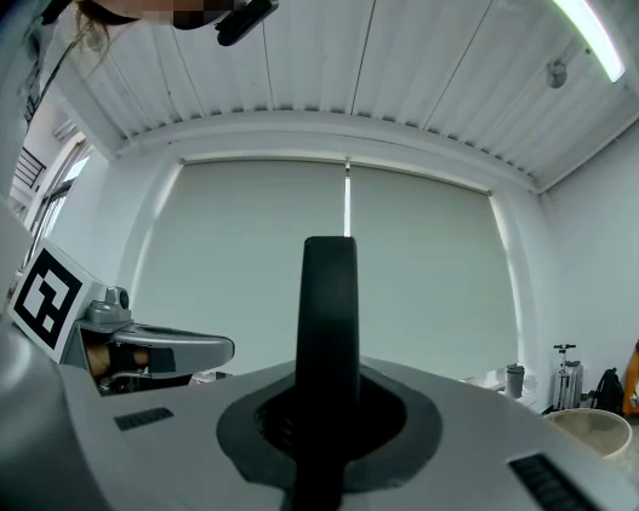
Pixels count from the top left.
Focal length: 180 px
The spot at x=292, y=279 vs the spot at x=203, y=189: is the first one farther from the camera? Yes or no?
no
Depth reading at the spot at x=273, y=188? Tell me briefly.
Roughly 1.35 m.
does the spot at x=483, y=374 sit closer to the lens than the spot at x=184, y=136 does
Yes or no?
yes
